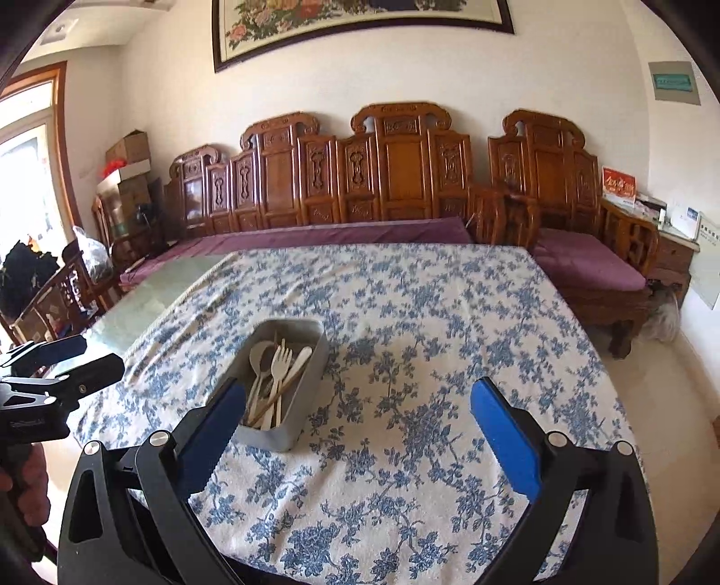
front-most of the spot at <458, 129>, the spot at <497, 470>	spot at <497, 470>
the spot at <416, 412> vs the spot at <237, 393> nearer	spot at <237, 393>
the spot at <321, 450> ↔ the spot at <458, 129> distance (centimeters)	152.2
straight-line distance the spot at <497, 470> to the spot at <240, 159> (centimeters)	185.6
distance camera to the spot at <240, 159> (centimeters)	145.1
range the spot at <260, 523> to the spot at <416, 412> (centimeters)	24.1
